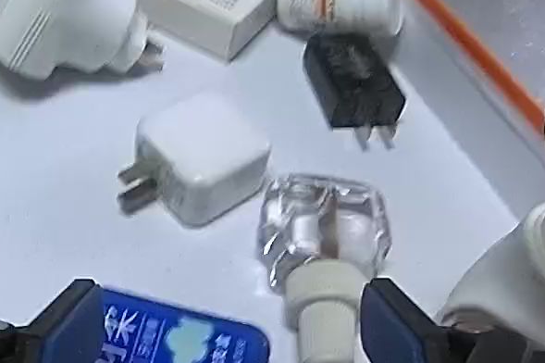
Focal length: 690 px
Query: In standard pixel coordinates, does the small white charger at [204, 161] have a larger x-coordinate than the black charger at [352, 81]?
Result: no
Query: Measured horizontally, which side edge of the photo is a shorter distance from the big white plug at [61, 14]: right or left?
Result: left
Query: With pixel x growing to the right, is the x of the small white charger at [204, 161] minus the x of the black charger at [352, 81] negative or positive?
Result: negative
